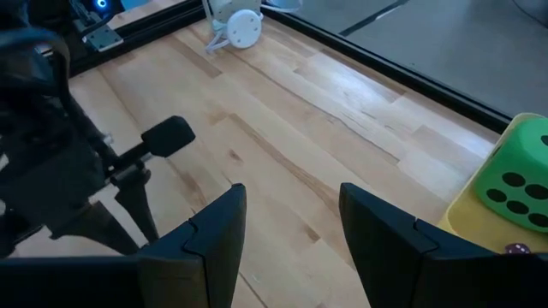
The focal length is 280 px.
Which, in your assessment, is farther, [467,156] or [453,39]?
[453,39]

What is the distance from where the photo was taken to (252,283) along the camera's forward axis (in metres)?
0.27

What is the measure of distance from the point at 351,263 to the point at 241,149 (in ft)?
0.64

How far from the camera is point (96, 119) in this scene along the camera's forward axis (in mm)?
438

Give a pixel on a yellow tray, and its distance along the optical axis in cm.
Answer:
[467, 227], 28.8 cm

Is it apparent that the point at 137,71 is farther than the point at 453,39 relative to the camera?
No

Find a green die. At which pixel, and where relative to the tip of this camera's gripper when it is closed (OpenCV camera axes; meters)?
(522, 171), offset (0.214, -0.002, 0.138)

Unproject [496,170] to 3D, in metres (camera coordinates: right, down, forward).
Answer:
(0.214, 0.017, 0.265)

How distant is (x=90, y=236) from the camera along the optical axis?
0.747 feet

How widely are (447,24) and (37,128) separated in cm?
255.7

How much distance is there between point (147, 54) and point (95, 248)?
1.272 ft

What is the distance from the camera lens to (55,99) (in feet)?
0.67

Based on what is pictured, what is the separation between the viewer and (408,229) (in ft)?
0.23

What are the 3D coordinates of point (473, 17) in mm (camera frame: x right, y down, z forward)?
(1524, -1023, 2091)

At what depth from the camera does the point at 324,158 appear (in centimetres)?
35.8

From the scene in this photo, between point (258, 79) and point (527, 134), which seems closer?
point (527, 134)

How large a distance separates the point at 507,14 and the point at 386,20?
0.88 meters

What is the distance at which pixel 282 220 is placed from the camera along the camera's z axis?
31.0cm

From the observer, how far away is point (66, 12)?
46.9cm
